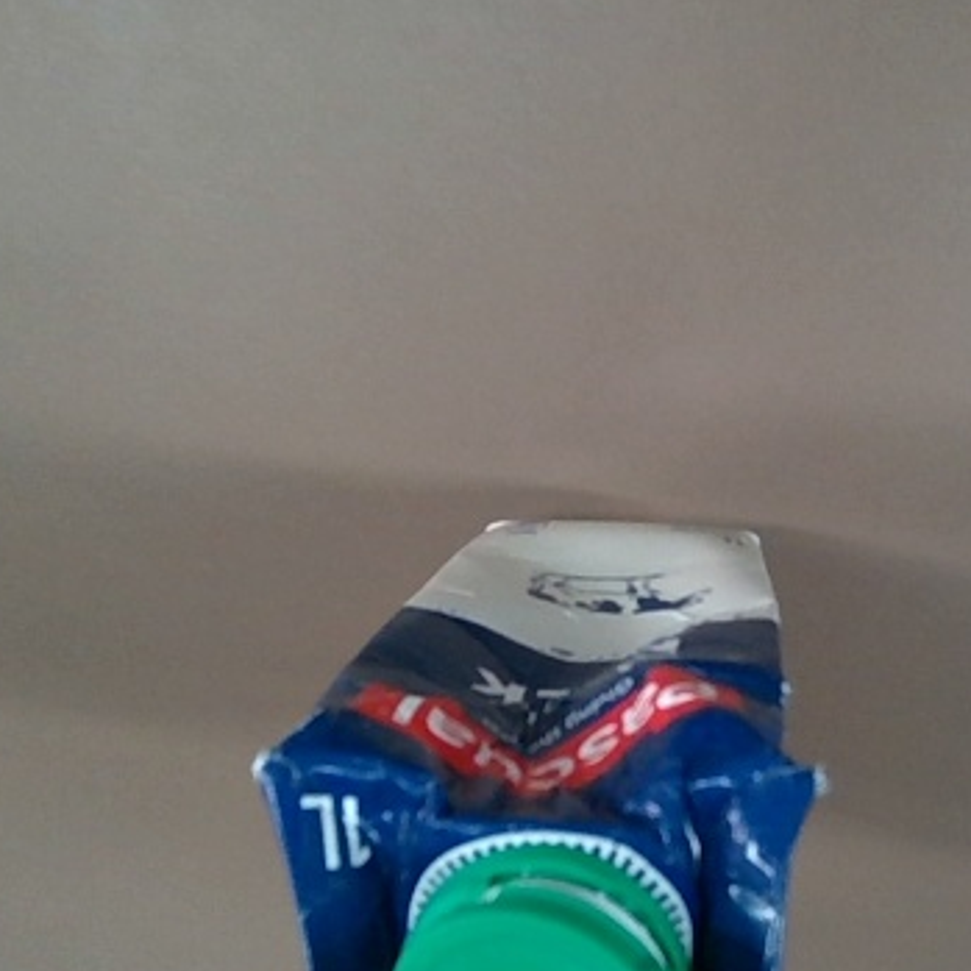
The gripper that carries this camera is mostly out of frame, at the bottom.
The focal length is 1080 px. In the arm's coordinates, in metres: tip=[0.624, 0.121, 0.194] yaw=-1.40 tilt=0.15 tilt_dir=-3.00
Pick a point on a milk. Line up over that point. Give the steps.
Milk: pixel (560, 780)
Spot straight below the gripper: (595, 588)
Offset right in the image ≈ 0.003 m
Offset up in the image ≈ 0.046 m (measured in the arm's xy plane; from this camera angle, the point appears below the landing spot)
Image right, in the arm's axes = (cos(yaw), sin(yaw)) = (cos(-1.40), sin(-1.40)) = (0.170, -0.985)
Image up, in the arm's axes = (-sin(yaw), cos(yaw)) = (0.985, 0.170)
Move = offset right × image right + offset up × image up = 0.003 × (0.170, -0.985) + 0.046 × (0.985, 0.170) = (0.046, 0.005) m
New position = tip + move = (0.624, 0.121) + (0.046, 0.005) = (0.670, 0.126) m
Length of the move = √(0.046² + 0.005²) = 0.046 m
Lined up before moving (within 0.02 m)? 0.046 ≥ 0.02, so no
